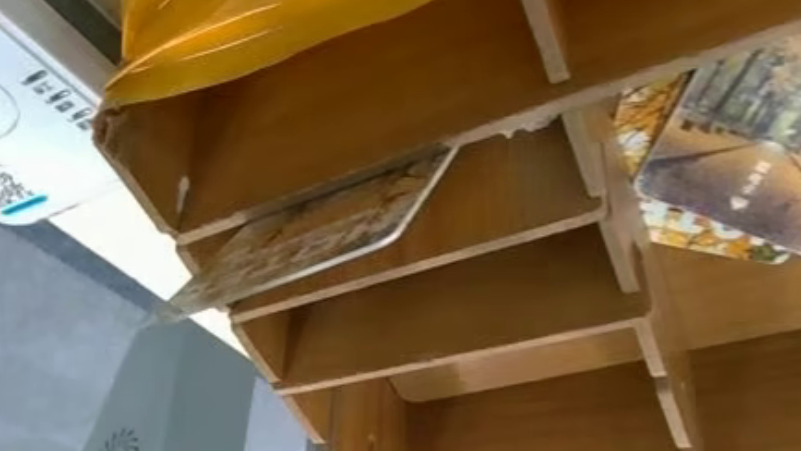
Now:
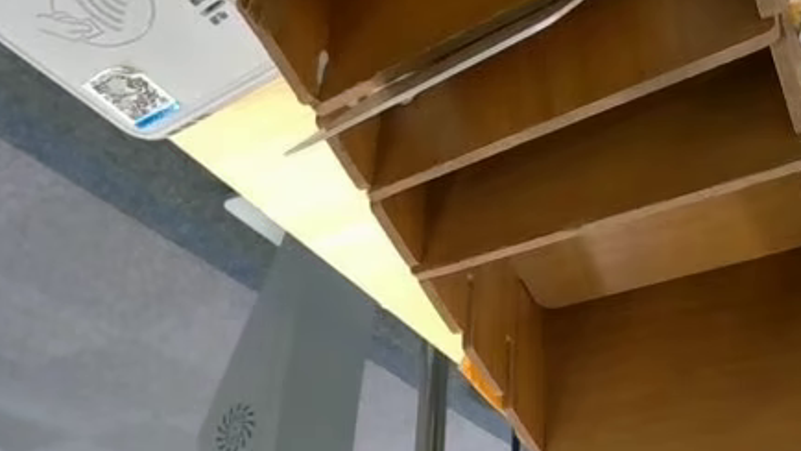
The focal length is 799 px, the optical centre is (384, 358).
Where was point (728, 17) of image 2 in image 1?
[563, 183]
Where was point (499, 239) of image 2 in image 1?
[357, 364]
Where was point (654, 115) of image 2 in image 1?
[501, 256]
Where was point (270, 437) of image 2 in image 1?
out of view
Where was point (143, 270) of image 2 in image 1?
[22, 285]
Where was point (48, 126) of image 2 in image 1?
out of view
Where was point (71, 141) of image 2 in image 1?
out of view
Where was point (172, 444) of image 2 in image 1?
out of view
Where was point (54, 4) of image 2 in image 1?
out of view
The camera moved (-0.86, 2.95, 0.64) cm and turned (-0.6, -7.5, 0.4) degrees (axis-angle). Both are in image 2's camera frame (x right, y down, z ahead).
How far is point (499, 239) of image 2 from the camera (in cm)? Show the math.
In image 1: (357, 364)
Lens distortion: small
Without the rotation = (357, 364) rotated by (0.6, 7.5, -0.4) degrees = (462, 355)
Disparity in y = 355 - 239 = 116 px
Pixels from centre = 355 - 358 = -3 px
Depth = (focal length * move down - pixels from centre * move ahead) / disparity = (799 * 2.95 - (-3) * 0.64) / 116 = (2357.05 - (-1.92)) / 116 = 2358.97 / 116 = 20.3 cm
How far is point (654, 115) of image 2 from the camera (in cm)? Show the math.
In image 1: (501, 256)
Lens distortion: small
Without the rotation = (501, 256) rotated by (0.6, 7.5, -0.4) degrees = (610, 243)
Disparity in y = 243 - 115 = 128 px
Pixels from centre = 243 - 358 = -115 px
Depth = (focal length * move down - pixels from centre * move ahead) / disparity = (799 * 2.95 - (-115) * 0.64) / 128 = (2357.05 - (-73.6)) / 128 = 2430.65 / 128 = 19.0 cm
